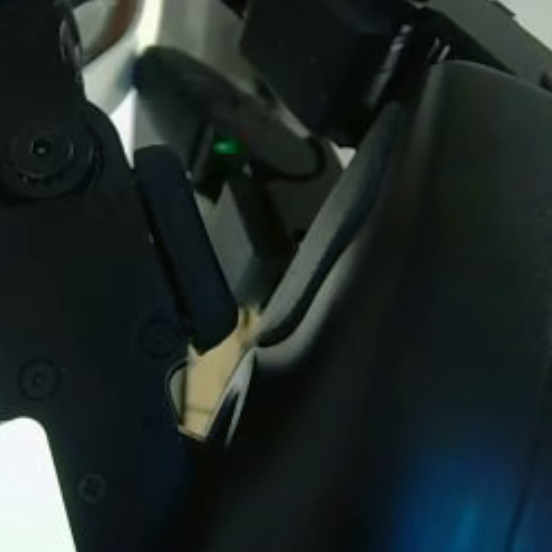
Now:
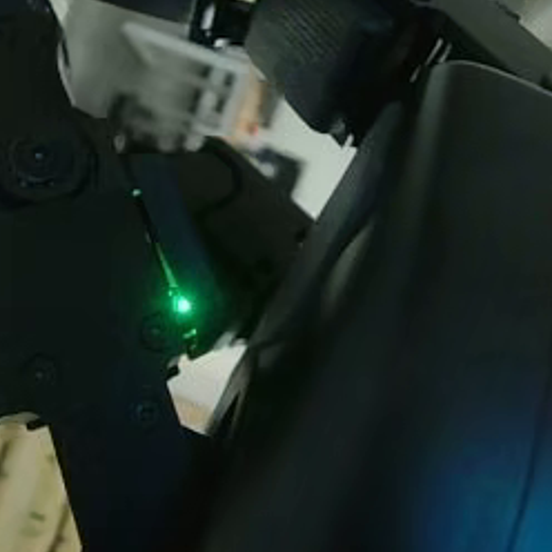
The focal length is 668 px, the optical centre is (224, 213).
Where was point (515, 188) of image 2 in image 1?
on the gripper
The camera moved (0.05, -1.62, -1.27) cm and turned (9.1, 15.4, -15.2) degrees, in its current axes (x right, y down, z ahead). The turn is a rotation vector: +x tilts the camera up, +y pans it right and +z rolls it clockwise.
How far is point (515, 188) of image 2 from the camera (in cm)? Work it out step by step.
In image 1: it moves with the camera, so can't triangulate
Depth ≈ 6.7 cm
